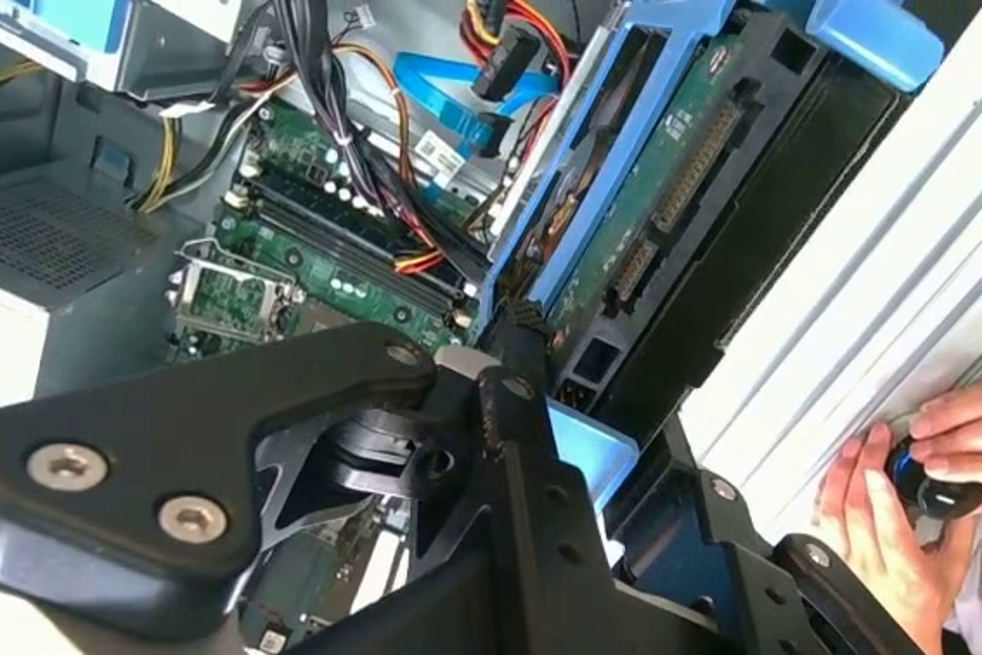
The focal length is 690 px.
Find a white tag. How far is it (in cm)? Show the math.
Pixel: (432, 148)
Opposite edges: (420, 142), (454, 176)
Apparent span = √((454 − 420)² + (176 − 142)²) = 48 px
Actual span ≈ 2.4 cm
Distance from the camera = focal length × actual span ÷ apparent span = 690 × 2.4 ÷ 48 = 34.5 cm
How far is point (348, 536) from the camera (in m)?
0.50
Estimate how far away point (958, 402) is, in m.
0.44
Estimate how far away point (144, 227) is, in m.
0.40
